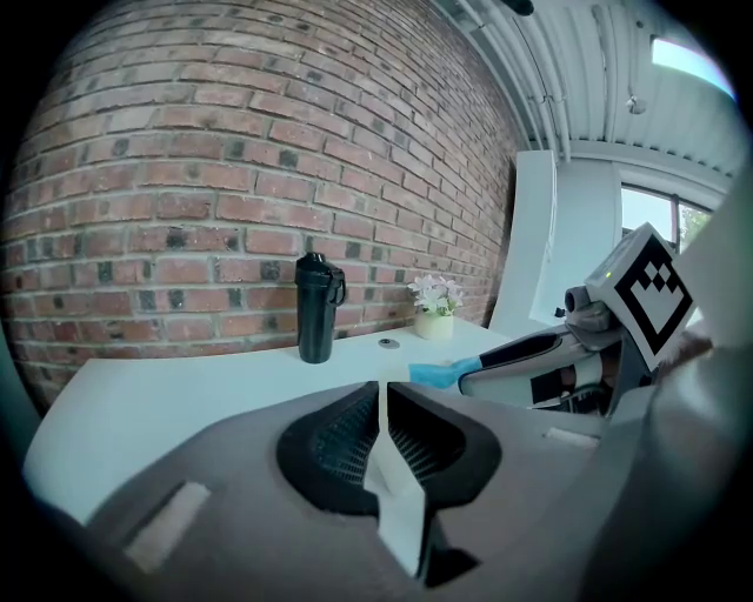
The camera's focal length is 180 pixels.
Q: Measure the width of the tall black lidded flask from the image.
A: Approximately 7.3cm
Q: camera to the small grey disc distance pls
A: Approximately 46.1cm
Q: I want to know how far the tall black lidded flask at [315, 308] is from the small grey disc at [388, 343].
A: Approximately 23.7cm
